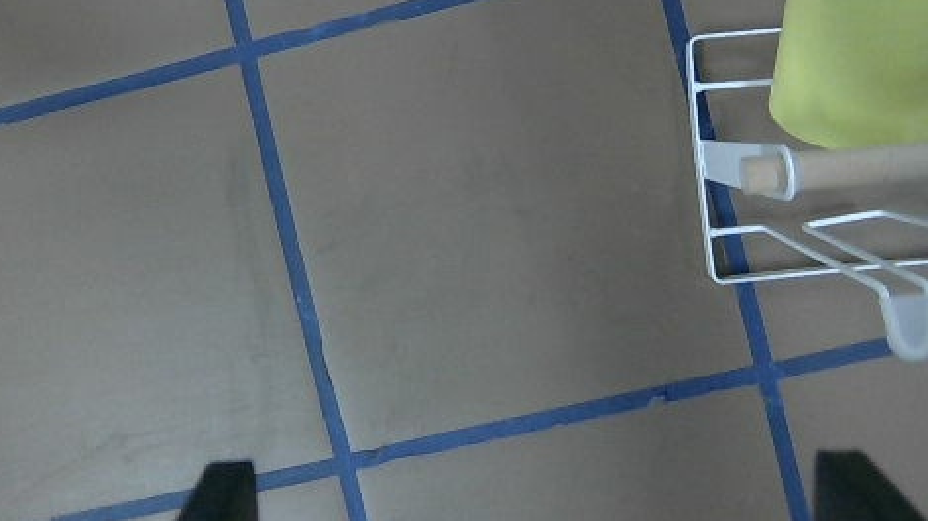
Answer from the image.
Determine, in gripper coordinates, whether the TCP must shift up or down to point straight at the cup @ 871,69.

up

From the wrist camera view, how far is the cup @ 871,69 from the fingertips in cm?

24.5

